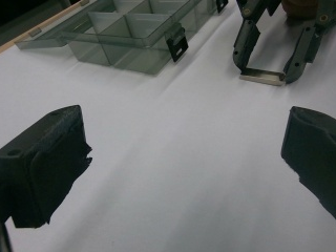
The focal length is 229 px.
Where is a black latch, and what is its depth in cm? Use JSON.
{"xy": [177, 46], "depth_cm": 23.5}
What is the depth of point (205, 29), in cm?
28.3
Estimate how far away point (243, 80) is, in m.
0.207
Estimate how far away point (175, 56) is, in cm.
23.4
